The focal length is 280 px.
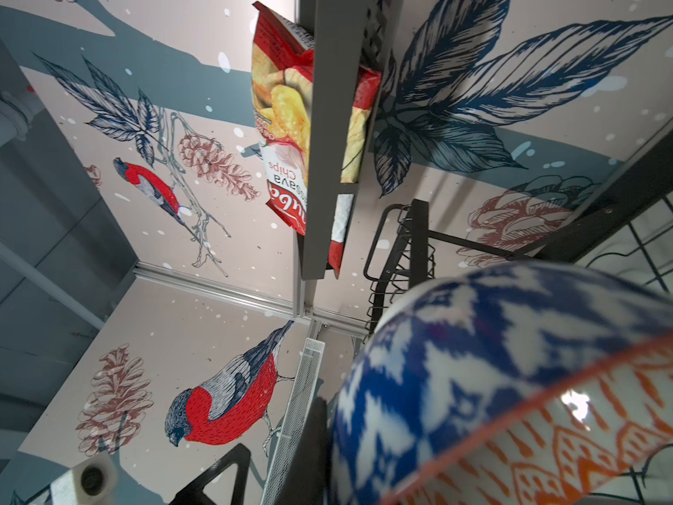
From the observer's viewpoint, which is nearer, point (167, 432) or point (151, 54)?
point (151, 54)

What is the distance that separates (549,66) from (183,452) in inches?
37.81

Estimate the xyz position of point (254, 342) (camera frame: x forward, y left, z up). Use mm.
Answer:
(836, 241, -246)

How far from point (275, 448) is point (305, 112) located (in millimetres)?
720

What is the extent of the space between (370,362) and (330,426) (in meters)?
0.022

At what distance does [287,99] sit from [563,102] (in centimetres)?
33.9

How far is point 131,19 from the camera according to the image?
0.392m

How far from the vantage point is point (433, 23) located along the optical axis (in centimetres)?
32.3

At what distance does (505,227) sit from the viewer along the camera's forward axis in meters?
0.505

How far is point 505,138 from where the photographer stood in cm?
39.8

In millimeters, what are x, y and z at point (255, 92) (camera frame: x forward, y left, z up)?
(313, 90, 167)

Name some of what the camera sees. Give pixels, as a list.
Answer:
- blue-white bowl [480,384]

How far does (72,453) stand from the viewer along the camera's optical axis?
0.653 metres

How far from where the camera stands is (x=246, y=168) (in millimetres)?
548

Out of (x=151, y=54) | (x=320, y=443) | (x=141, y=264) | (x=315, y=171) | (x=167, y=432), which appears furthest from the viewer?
(x=141, y=264)

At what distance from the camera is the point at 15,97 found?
1426mm

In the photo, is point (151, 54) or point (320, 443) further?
point (151, 54)

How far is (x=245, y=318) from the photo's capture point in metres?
0.868
